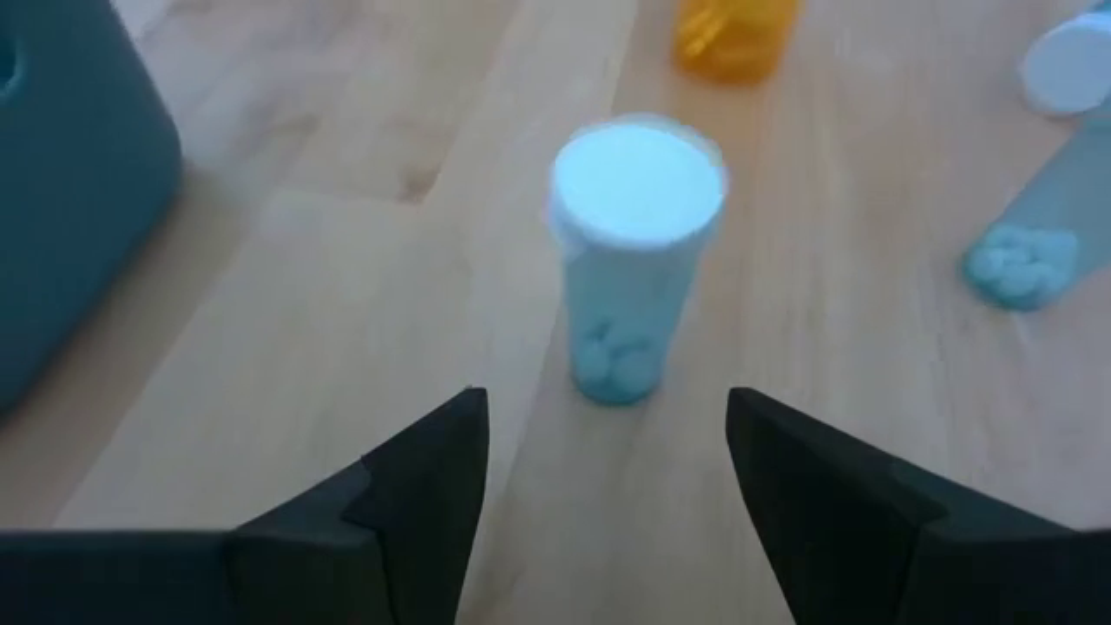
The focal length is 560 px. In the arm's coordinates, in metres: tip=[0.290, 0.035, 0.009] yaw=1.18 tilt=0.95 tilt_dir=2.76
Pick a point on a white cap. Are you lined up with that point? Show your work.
White cap: at (637, 171)
Going straight down, the gripper lands at: (607, 451)
Offset right in the image: about 0.002 m
Offset up in the image: about 0.021 m
Image right, in the arm's axes = (cos(yaw), sin(yaw)) = (cos(1.18), sin(1.18)) = (0.381, 0.925)
Image up, in the arm's axes = (-sin(yaw), cos(yaw)) = (-0.925, 0.381)
Move = offset right * image right + offset up * image up = 0.002 * (0.381, 0.925) + 0.021 * (-0.925, 0.381) = (-0.019, 0.010) m
Target = tip + move = (0.290, 0.035) + (-0.019, 0.010) = (0.271, 0.045) m
Distance to move = sqrt((-0.019)^2 + 0.010^2) = 0.021 m
Lined up (within 0.02 m)? 0.021 >= 0.02, so no
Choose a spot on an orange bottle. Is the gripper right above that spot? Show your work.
Orange bottle: at (731, 32)
Going straight down, the gripper lands at: (607, 451)
Offset right in the image: about 0.044 m
Offset up in the image: about 0.127 m
Image right, in the arm's axes = (cos(yaw), sin(yaw)) = (cos(1.18), sin(1.18)) = (0.381, 0.925)
Image up, in the arm's axes = (-sin(yaw), cos(yaw)) = (-0.925, 0.381)
Move = offset right * image right + offset up * image up = 0.044 * (0.381, 0.925) + 0.127 * (-0.925, 0.381) = (-0.101, 0.089) m
Target = tip + move = (0.290, 0.035) + (-0.101, 0.089) = (0.189, 0.124) m
Distance to move = sqrt((-0.101)^2 + 0.089^2) = 0.135 m
Lined up (within 0.02 m)? 0.135 >= 0.02, so no
